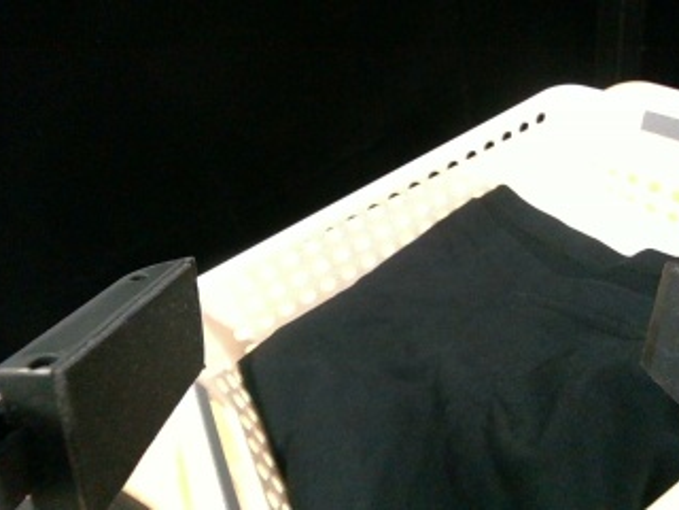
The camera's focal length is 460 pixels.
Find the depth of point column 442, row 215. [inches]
12.1 in from the camera.
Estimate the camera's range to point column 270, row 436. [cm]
22.2 cm.
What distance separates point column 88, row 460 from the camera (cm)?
Estimated at 6.4 cm.
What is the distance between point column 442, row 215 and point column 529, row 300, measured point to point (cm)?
Roughly 9.4 cm in a straight line.
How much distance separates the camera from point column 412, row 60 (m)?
Depth: 1.038 m.
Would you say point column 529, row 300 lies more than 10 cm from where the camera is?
yes
